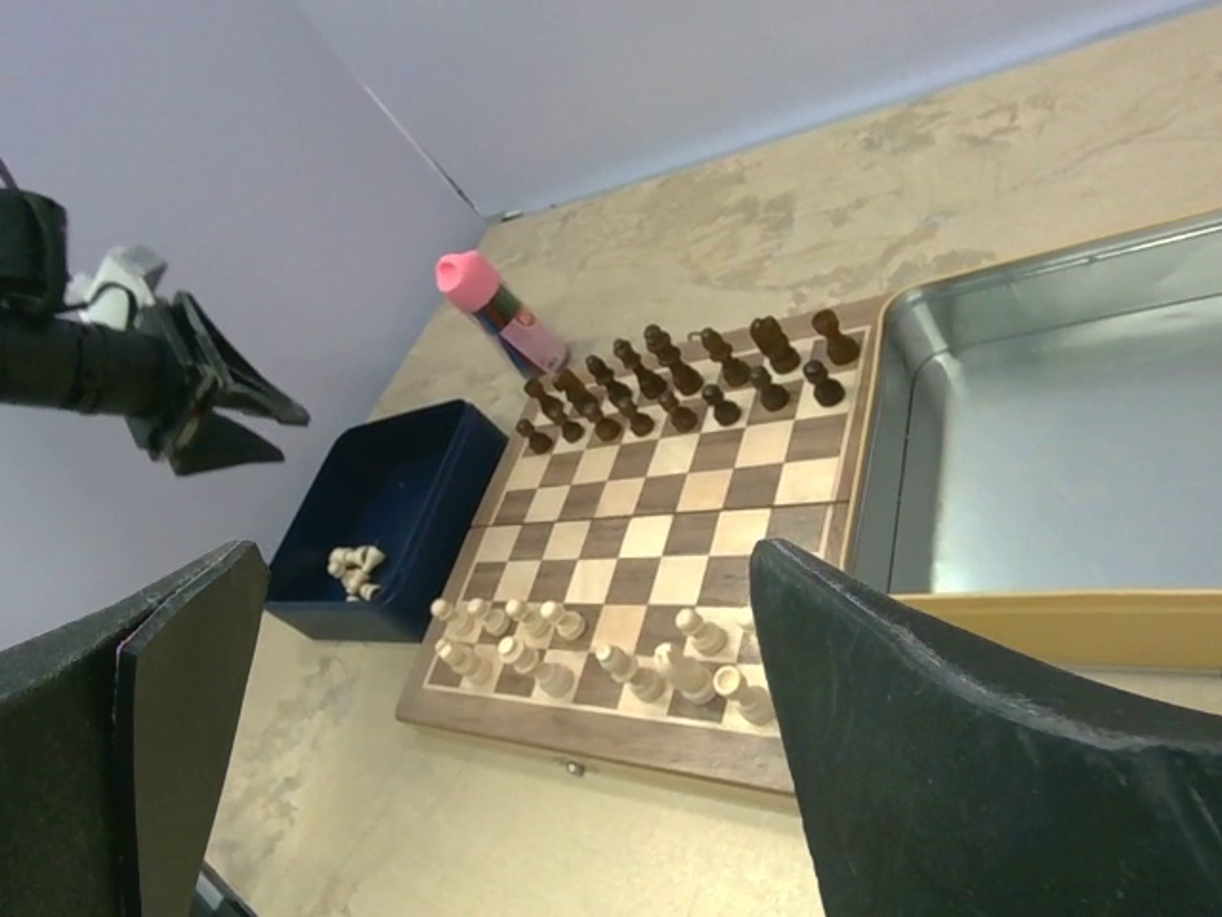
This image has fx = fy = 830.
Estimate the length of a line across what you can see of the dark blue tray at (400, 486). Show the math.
Actual size ≈ 20.4 cm
Opposite edges: (329, 639), (430, 408)
Size in the image = √((430 - 329)² + (639 - 408)²) = 252 px
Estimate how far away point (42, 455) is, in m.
0.718
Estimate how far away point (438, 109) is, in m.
0.899
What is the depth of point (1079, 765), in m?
0.063
